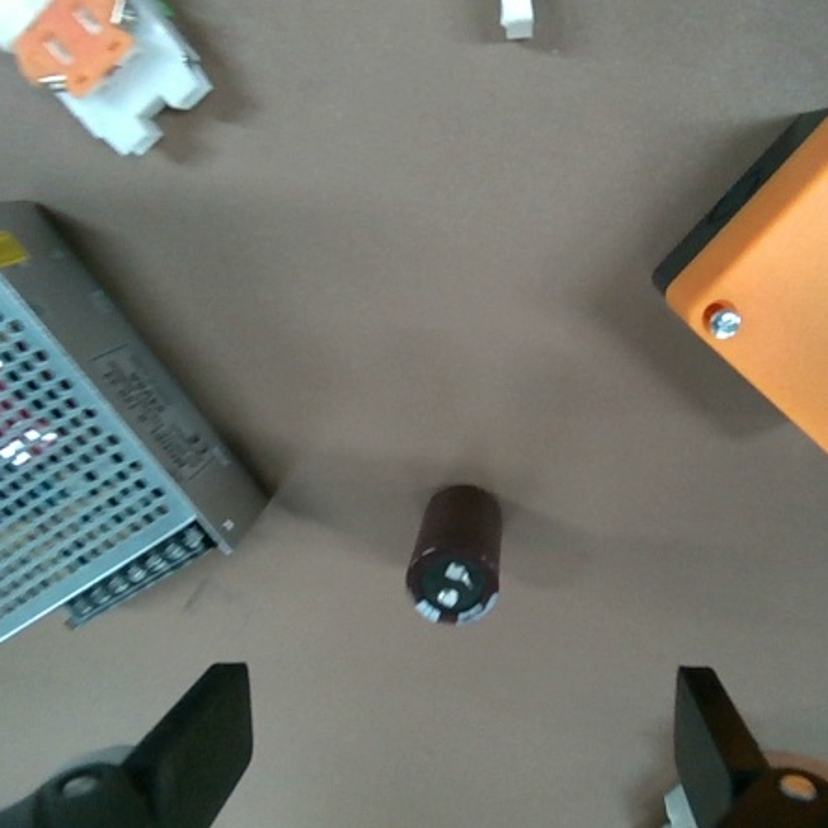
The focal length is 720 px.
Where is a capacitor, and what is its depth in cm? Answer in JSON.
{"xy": [458, 542], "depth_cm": 22.8}
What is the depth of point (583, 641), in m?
0.290
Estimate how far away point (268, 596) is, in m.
0.286
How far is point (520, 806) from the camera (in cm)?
32.4
